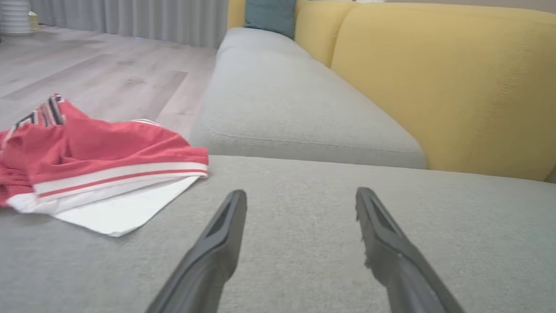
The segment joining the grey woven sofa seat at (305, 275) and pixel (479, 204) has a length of 0.293 m.
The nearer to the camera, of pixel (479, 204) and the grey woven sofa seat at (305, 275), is the grey woven sofa seat at (305, 275).
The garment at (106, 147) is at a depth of 0.295 m.
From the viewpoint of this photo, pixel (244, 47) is 1.444 m away.
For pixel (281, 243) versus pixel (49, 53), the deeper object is pixel (49, 53).
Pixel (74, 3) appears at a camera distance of 3.099 m.
